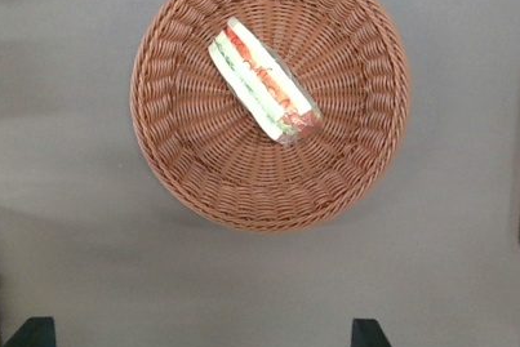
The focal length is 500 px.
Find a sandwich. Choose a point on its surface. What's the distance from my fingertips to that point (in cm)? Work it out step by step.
Where the fingertips would meet: at (207, 325), depth ≈ 16.3 cm
Sandwich: at (265, 83), depth ≈ 47.7 cm
Forward = object depth − fingertip depth = 47.7 − 16.3 = 31.4 cm
Right of the fingertips ≈ 3.1 cm
Down from the fingertips ≈ -13.1 cm
Straight-line distance = √(forward² + right² + down²) = √(31.4² + 3.1² + (-13.1)²) = 34.2 cm
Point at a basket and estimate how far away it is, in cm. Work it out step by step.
Position in the image: (185, 151)
Opposite edges: (130, 92), (408, 92)
Span in pixels = 408 − 130 = 278 px
Actual span ≈ 29.1 cm
Depth = focal length × actual span / span in pixels = 500 × 29.1 / 278 = 52.3 cm
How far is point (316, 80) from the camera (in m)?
0.562
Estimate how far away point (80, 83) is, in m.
0.577
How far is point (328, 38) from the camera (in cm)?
55.2
